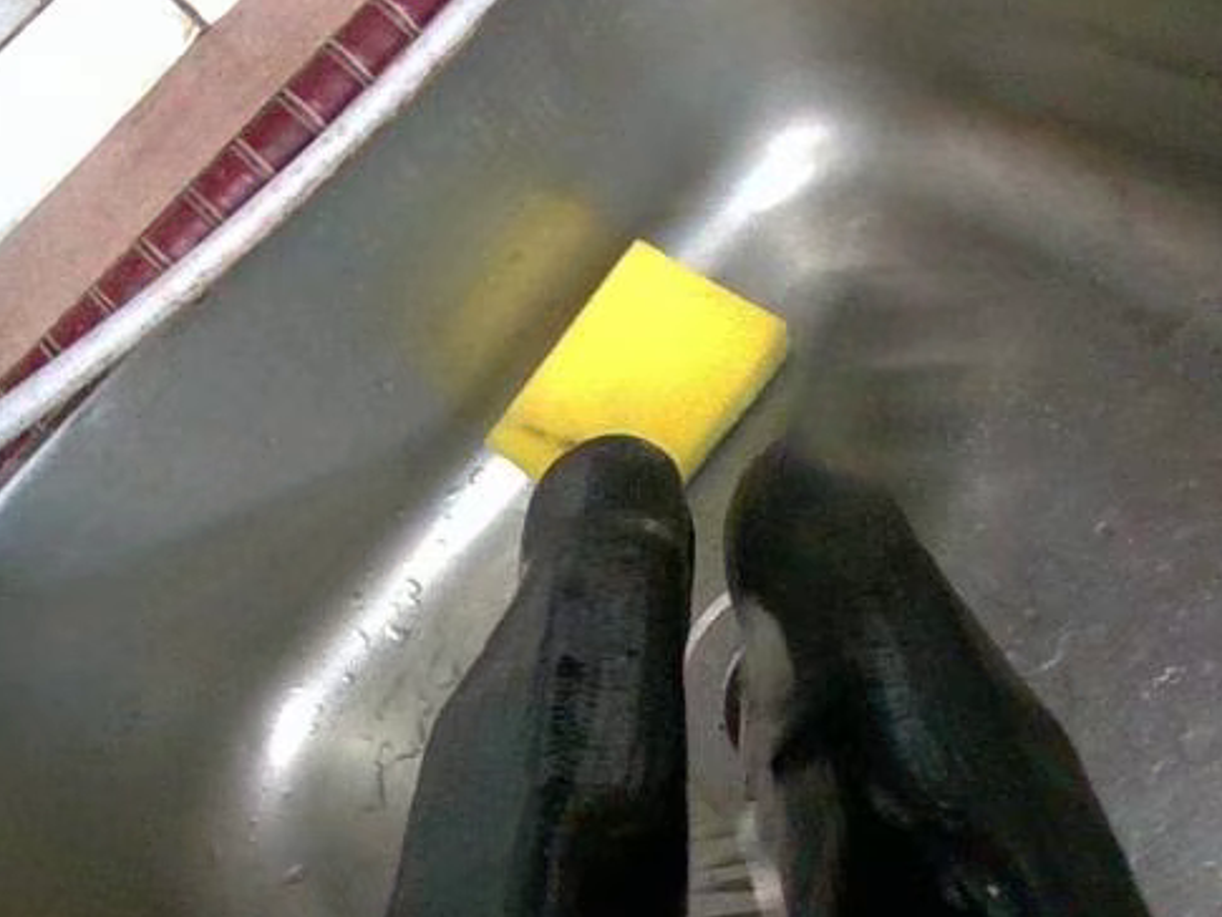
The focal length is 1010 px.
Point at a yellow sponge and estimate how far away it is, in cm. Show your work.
Pixel: (666, 353)
Edge pixels: (568, 332), (715, 442)
Size in the image = √((715 − 568)² + (442 − 332)²) = 184 px
Real size ≈ 6.7 cm
Depth = focal length × real size ÷ size in the image = 1010 × 6.7 ÷ 184 = 36.8 cm
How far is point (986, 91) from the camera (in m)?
0.334
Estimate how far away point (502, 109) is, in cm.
30.2
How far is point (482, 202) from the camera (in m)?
0.315
